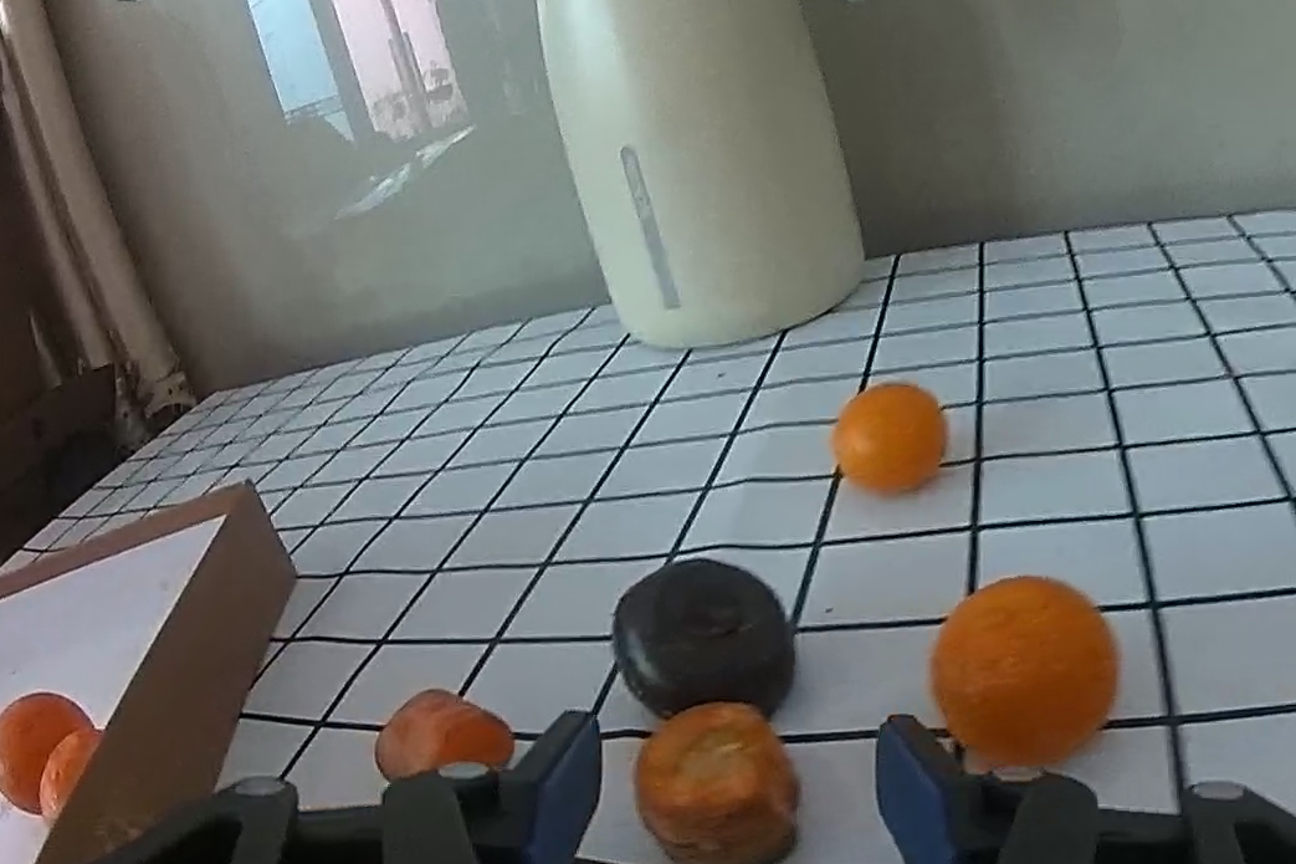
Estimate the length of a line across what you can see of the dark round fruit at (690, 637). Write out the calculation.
Physical size ≈ 4.3 cm
Edge pixels: (613, 639), (792, 635)
Apparent size = √((792 − 613)² + (639 − 635)²) = 179 px
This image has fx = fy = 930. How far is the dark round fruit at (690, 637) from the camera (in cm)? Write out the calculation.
Depth = focal length × physical size ÷ apparent size = 930 × 4.3 ÷ 179 = 22.3 cm
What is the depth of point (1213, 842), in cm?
7.5
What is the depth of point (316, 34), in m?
0.54
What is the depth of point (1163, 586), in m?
0.22
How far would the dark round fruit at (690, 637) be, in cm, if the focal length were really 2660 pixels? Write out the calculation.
Depth = focal length × physical size ÷ apparent size = 2660 × 4.3 ÷ 179 = 63.9 cm
